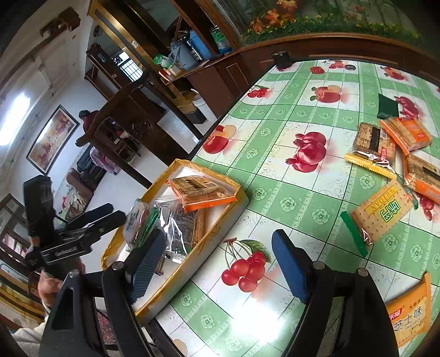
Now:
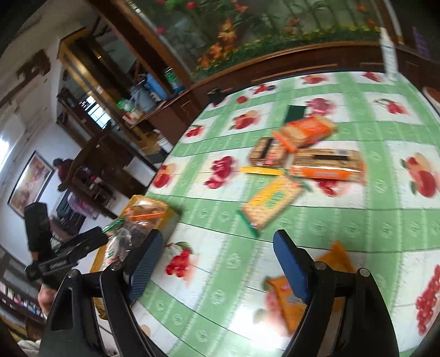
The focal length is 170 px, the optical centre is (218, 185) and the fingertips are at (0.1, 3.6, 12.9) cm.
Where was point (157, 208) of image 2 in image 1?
[222, 187]
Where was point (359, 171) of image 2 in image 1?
out of view
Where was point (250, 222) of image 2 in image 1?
[364, 236]
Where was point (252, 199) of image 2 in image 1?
[366, 203]
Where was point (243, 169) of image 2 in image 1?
[346, 156]
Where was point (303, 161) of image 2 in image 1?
[416, 172]
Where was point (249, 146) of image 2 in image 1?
[342, 127]
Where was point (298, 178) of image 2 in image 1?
[409, 189]
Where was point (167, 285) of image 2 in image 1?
[223, 297]
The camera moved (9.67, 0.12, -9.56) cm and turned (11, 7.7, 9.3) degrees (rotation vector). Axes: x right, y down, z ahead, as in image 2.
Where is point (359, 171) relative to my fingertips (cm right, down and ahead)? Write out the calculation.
Match in image 1: out of view, so can't triangulate
Depth by eye ≈ 16.6 cm
Right of the camera ≈ 18.8 cm
Down from the camera ≈ -1.8 cm
From the fingertips = (right, down, depth) − fingertips = (18.8, -1.8, 16.6) − (0.1, 3.6, 12.9) = (18.7, -5.4, 3.7) cm
Between the fingers? no
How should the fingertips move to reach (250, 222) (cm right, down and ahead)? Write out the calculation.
Match in image 1: (364, 236)
Lens distortion: too large to triangulate
Depth by eye ≈ 22.6 cm
Right of the camera ≈ 4.4 cm
Down from the camera ≈ 5.1 cm
From the fingertips = (right, down, depth) − fingertips = (4.4, 5.1, 22.6) − (0.1, 3.6, 12.9) = (4.3, 1.5, 9.7) cm
Between the fingers? no
